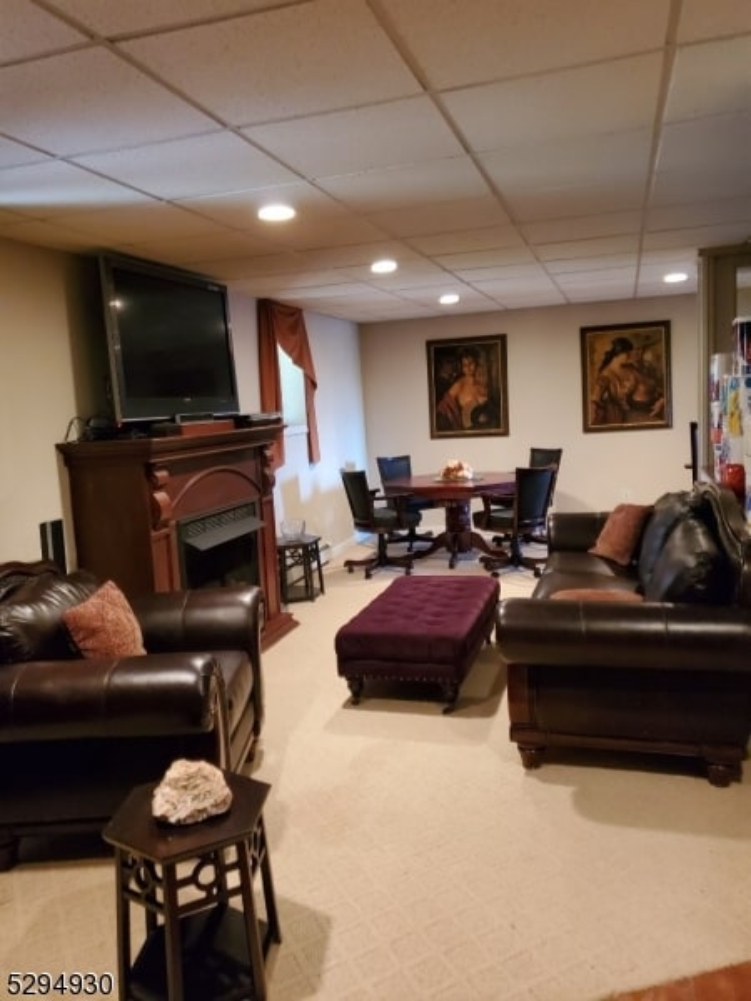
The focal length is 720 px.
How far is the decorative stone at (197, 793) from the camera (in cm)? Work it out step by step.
Opposite edges: (152, 795), (232, 795)
True span: about 19.1 cm
Span in pixels = 232 - 152 = 80 px
Depth = focal length * true span / span in pixels = 720 * 19.1 / 80 = 171.9 cm
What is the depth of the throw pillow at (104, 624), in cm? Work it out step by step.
Opposite edges: (105, 582), (141, 656)
True span: about 30.6 cm
Span in pixels = sqrt((141 - 105)^2 + (656 - 582)^2) = 82 px
Depth = focal length * true span / span in pixels = 720 * 30.6 / 82 = 268.7 cm
